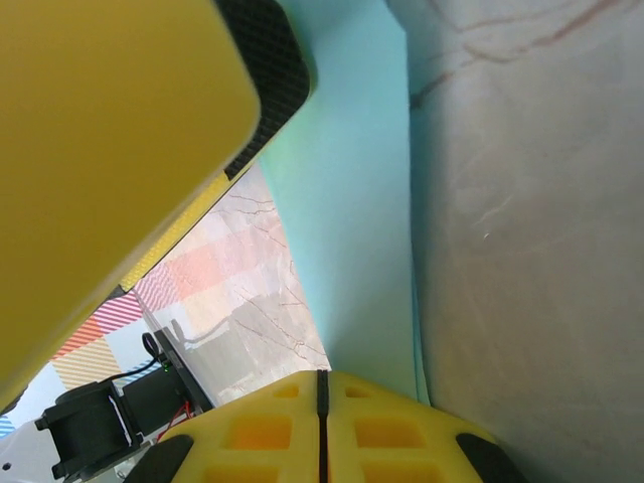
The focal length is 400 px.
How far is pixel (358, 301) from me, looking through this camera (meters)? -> The camera is 0.079 meters from pixel (358, 301).
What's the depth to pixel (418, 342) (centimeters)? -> Approximately 6.9 centimeters.
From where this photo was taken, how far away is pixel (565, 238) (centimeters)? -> 4.1 centimeters.
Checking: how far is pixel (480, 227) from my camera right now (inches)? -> Pixel (480, 227) sits about 1.9 inches away.
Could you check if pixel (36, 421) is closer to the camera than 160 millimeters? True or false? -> False.
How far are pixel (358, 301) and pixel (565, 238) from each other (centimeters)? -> approx 4.4 centimeters
